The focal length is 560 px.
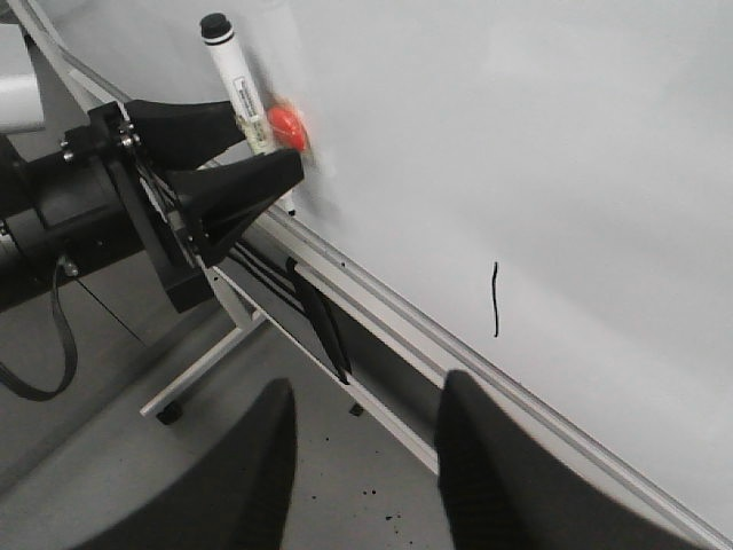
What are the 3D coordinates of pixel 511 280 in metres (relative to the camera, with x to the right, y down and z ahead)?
(0.065, 0.008, 0.261)

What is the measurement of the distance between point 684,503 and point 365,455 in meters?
0.99

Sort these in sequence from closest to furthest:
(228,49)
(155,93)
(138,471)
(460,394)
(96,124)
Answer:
(460,394) → (228,49) → (96,124) → (155,93) → (138,471)

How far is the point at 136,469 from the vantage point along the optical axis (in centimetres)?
128.4

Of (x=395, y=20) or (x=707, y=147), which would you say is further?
(x=395, y=20)

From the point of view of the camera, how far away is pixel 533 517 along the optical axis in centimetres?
6.6

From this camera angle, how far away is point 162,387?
4.543ft

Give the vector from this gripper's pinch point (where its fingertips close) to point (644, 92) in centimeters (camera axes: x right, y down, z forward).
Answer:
(7.2, -7.7, 3.4)

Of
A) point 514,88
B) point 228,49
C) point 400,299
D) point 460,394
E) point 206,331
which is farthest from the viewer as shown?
point 206,331

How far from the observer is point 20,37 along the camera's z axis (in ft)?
0.71

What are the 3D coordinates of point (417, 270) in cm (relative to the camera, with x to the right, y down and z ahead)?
(2.7, 0.5, 33.0)

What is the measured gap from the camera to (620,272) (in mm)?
203

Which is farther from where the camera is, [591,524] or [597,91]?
[597,91]

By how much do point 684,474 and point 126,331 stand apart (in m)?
1.24

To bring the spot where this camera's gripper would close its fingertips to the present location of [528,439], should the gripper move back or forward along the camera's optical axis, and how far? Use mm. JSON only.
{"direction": "back", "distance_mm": 32}

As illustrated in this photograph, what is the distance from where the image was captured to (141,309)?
128.0 cm

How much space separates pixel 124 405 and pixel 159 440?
0.15 meters

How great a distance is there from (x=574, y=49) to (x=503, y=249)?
10.5cm

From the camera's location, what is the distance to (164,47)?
1.304 ft

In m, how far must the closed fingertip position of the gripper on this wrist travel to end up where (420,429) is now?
0.62

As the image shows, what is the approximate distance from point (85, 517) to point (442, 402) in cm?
139.3

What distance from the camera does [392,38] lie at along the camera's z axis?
211mm

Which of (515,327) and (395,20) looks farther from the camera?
(515,327)

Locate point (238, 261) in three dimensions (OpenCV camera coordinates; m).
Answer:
(-0.169, -0.002, 0.715)

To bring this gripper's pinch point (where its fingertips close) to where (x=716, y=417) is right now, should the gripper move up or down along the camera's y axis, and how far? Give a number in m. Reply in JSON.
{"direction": "down", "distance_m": 0.028}

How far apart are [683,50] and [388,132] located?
135mm

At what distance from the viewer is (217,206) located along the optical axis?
0.897 feet
